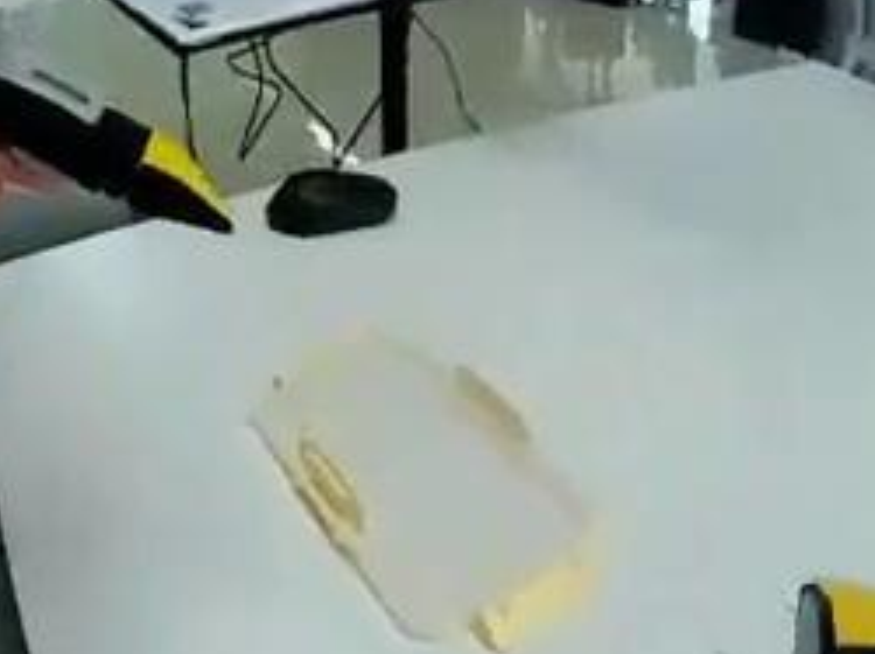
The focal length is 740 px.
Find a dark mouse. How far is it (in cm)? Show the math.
Pixel: (323, 201)
Opposite edges: (266, 210), (394, 192)
Span in pixels = √((394 - 266)² + (210 - 192)²) = 129 px
Real span ≈ 10.1 cm
Depth = focal length · real span / span in pixels = 740 · 10.1 / 129 = 57.9 cm
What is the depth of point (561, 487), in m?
0.34
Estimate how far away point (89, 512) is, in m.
0.33
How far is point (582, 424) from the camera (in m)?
0.38
